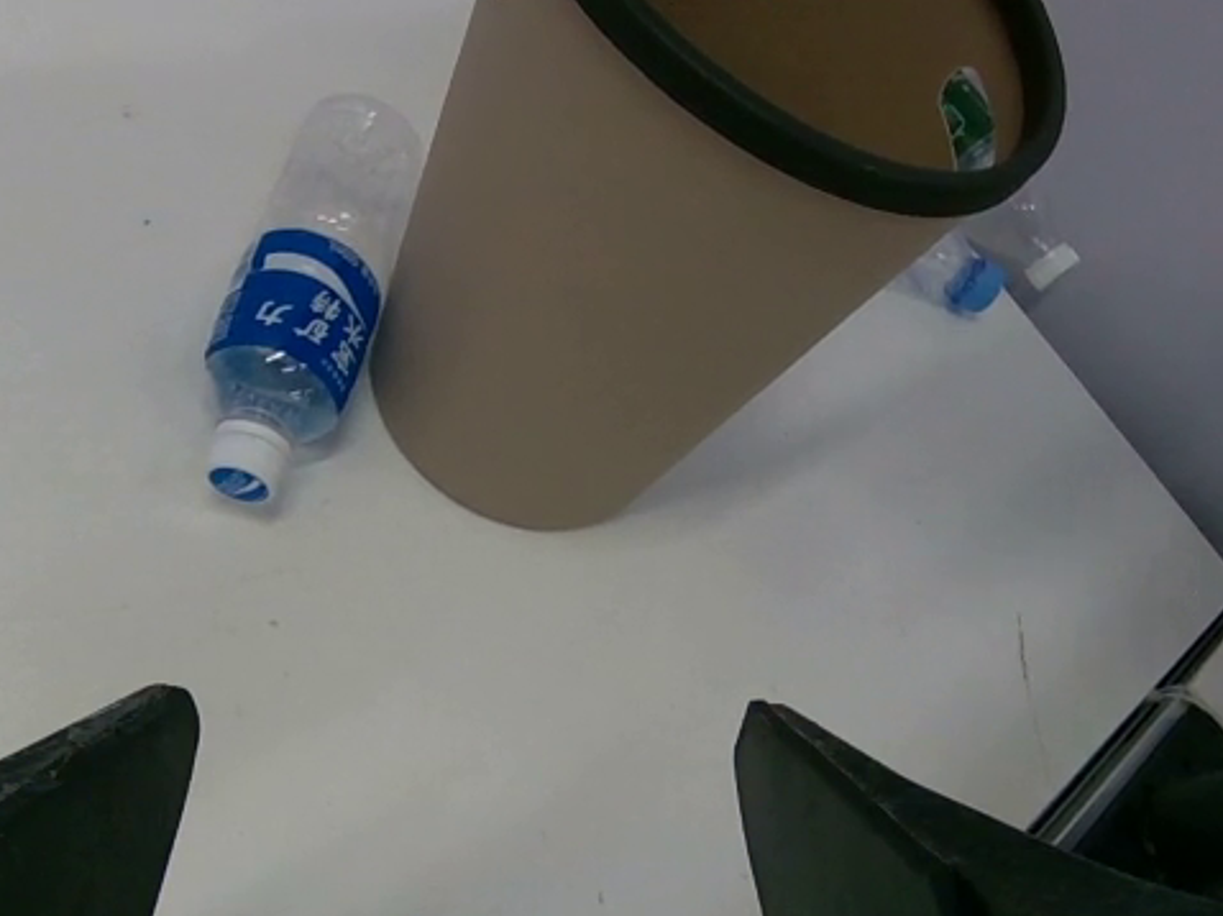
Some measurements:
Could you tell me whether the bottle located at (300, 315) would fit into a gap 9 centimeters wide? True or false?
true
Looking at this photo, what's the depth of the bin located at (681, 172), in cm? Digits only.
28.1
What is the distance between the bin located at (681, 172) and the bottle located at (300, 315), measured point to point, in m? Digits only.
0.191
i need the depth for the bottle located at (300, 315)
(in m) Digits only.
0.417
